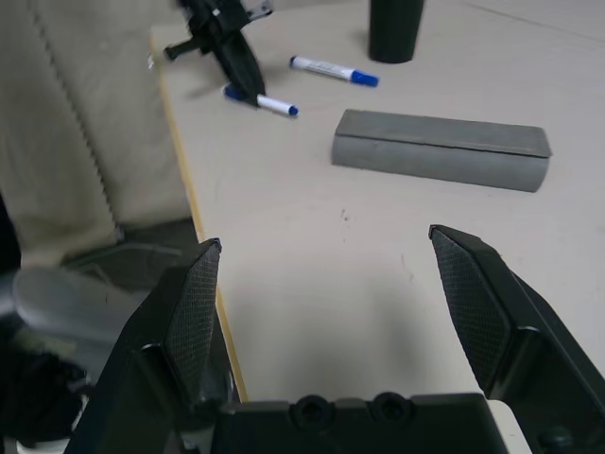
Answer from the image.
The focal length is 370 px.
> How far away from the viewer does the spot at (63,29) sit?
835 mm
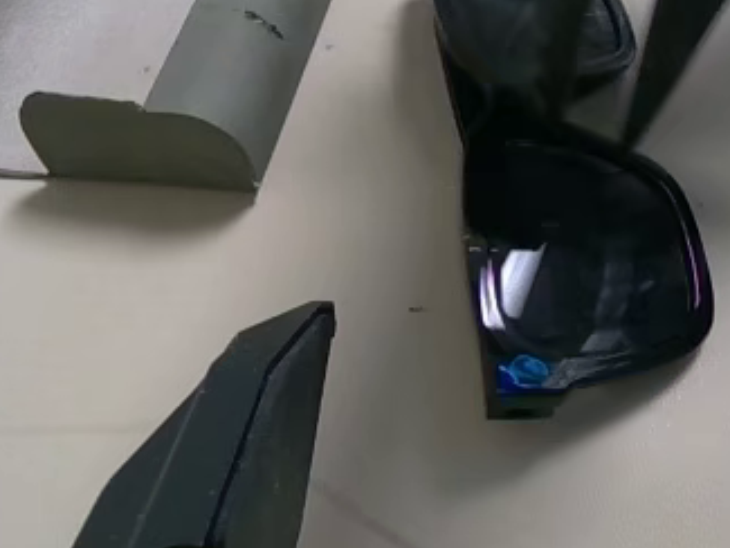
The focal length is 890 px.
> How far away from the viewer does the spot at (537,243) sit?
183 mm
